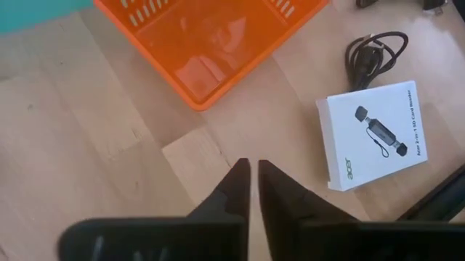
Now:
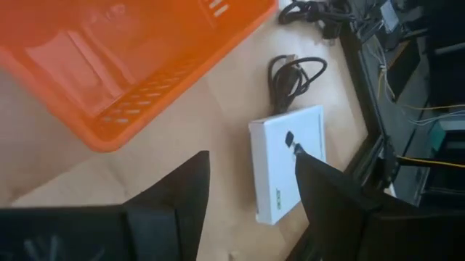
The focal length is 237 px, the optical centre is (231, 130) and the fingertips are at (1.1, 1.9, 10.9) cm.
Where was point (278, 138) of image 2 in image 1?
[345, 112]
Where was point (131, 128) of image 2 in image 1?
[213, 98]
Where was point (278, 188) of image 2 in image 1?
[348, 158]
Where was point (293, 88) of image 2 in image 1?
[374, 67]
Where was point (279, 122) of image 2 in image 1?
[346, 97]
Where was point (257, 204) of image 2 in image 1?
[328, 173]
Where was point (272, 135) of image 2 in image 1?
[337, 109]
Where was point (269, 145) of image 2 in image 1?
[333, 117]
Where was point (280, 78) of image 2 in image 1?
[357, 59]
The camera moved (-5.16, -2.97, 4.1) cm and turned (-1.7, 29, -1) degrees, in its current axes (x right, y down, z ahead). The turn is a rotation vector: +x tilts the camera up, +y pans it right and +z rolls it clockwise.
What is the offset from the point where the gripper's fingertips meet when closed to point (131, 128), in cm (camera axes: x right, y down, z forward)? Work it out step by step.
In image 1: (213, 98)
Lens distortion: small
With the camera's turn undone = (213, 98) rotated by (1.7, -29, 1) degrees = (75, 82)
Shift in x = 75 - 131 = -56 px
Pixels from centre = 75 - 231 = -156 px
Depth = (focal length * move right - pixels from centre * move ahead) / shift = (237 * (-5.16) - (-156) * 4.1) / (-56) = (-1222.92 - (-639.6)) / (-56) = -583.32 / (-56) = 10.4 cm
Right of the camera = (x - centre x) * depth / focal length = (131 - 231) * 10.4 / 237 = -4.4 cm
Down from the camera = (y - centre y) * depth / focal length = (128 - 130) * 10.4 / 237 = -0.1 cm
Offset = (right, down, depth) - fingertips = (-4.4, -0.1, 10.4) - (1.1, 1.9, 10.9) = (-5.5, -2.0, -0.5) cm
Is that point where the fingertips would close? no
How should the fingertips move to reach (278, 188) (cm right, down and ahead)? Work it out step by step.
In image 1: (348, 158)
Lens distortion: small
With the camera's turn undone = (348, 158) rotated by (1.7, -29, 1) degrees = (219, 149)
Shift in x = 219 - 278 = -59 px
Pixels from centre = 219 - 231 = -12 px
Depth = (focal length * move right - pixels from centre * move ahead) / shift = (237 * (-5.16) - (-12) * 4.1) / (-59) = (-1222.92 - (-49.2)) / (-59) = -1173.72 / (-59) = 19.9 cm
Right of the camera = (x - centre x) * depth / focal length = (278 - 231) * 19.9 / 237 = 3.9 cm
Down from the camera = (y - centre y) * depth / focal length = (188 - 130) * 19.9 / 237 = 4.9 cm
Offset = (right, down, depth) - fingertips = (3.9, 4.9, 19.9) - (1.1, 1.9, 10.9) = (2.8, 3.0, 9.0) cm
Is that point where the fingertips would close? no
